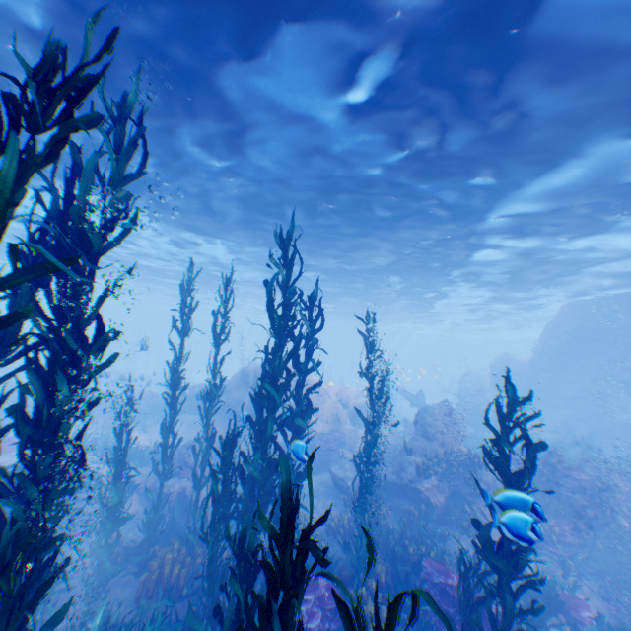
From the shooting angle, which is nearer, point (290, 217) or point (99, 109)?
point (99, 109)

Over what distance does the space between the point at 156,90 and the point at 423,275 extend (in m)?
18.9

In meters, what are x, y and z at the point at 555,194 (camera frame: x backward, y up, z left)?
(-11.24, 4.30, -8.55)

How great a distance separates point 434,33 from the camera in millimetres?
6301

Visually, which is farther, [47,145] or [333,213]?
[333,213]

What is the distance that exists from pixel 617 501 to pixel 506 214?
11428 millimetres

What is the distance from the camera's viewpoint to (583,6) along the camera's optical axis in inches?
220

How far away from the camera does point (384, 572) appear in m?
8.20

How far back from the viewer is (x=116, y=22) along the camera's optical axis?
6781 millimetres

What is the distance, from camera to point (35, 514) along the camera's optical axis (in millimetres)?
3684

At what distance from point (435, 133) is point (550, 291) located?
65.8ft

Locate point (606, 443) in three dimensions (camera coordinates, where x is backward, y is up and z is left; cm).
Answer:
(-2114, -856, -1952)

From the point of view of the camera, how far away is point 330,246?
1894 cm

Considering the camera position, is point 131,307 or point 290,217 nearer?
point 290,217

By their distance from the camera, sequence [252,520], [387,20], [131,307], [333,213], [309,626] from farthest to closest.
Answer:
[131,307] > [333,213] > [309,626] > [387,20] > [252,520]

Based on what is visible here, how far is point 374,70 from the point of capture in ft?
23.8

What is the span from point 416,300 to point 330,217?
18.8 metres

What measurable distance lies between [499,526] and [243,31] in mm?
10412

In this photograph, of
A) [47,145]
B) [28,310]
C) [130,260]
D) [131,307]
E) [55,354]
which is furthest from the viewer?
[131,307]

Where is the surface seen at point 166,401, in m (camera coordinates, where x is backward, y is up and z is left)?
(-9.12, -2.50, 4.32)

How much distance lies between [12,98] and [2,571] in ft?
12.3

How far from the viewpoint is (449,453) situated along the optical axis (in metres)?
12.6

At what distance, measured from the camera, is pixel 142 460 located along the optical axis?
14852 mm
